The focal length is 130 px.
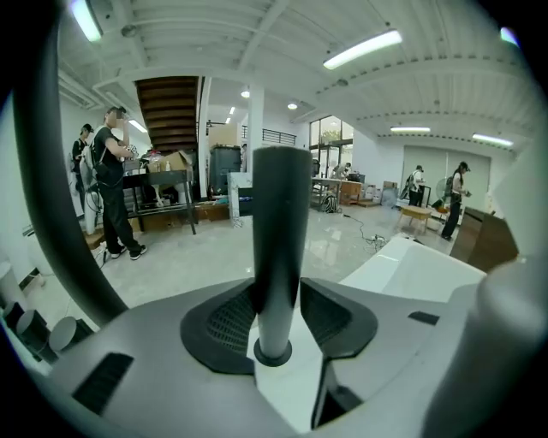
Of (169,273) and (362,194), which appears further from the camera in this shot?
(362,194)

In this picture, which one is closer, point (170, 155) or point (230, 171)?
point (170, 155)

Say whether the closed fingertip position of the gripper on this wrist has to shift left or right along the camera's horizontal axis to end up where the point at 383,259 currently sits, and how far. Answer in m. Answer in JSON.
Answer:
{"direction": "right", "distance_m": 0.281}

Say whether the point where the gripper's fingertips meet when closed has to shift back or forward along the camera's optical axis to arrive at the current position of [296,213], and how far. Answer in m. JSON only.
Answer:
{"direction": "back", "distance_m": 0.043}

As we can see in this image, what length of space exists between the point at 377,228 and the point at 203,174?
3.280 metres

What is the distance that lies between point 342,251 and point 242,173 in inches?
64.45

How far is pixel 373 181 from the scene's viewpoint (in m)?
4.807

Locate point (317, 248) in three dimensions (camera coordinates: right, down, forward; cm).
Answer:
(46.9, 37.0, 144.3)

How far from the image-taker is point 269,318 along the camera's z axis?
0.264ft

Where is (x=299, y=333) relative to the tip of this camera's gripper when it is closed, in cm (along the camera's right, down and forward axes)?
(2.1, 9.9, 2.3)

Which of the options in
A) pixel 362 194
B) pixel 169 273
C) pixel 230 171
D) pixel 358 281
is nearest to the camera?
pixel 358 281

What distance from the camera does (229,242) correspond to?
4.869 ft

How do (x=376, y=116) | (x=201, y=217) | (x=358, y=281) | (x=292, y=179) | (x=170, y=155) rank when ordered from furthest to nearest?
(x=376, y=116) > (x=201, y=217) > (x=170, y=155) > (x=358, y=281) > (x=292, y=179)

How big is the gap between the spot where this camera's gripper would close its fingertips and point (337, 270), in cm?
119.2

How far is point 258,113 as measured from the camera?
1.912 m

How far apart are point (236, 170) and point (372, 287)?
2.506 metres

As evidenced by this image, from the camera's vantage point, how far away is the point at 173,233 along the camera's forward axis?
61.72 inches

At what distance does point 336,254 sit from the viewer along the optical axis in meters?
1.317

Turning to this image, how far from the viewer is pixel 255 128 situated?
1.973 metres

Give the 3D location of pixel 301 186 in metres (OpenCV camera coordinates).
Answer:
(0.013, -0.016, 0.065)

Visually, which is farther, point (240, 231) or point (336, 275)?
point (240, 231)

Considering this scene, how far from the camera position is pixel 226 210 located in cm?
216.3

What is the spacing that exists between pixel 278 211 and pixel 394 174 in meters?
6.524

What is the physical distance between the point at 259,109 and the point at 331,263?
261.5 cm

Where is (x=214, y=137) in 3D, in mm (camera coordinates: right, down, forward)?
(-1758, -2248, 3105)

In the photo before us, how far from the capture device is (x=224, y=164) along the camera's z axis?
7.043 ft

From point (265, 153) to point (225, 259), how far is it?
51.34 inches
